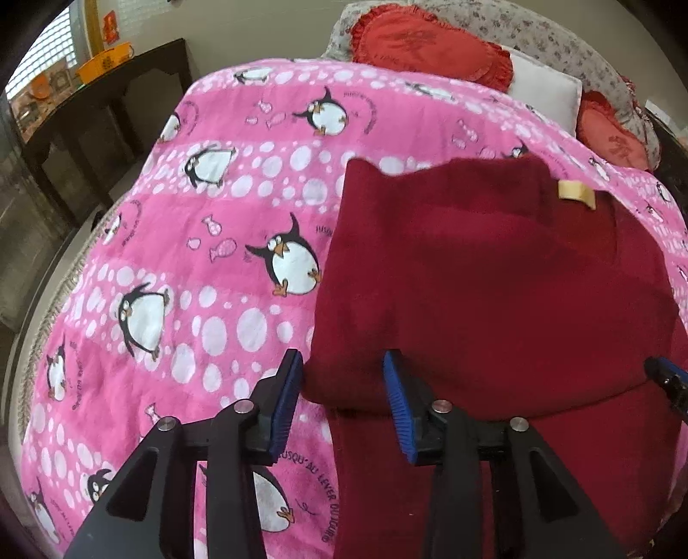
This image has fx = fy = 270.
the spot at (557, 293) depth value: 13.2 cm
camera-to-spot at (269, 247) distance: 16.8 cm
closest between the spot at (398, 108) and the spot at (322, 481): The spot at (322, 481)
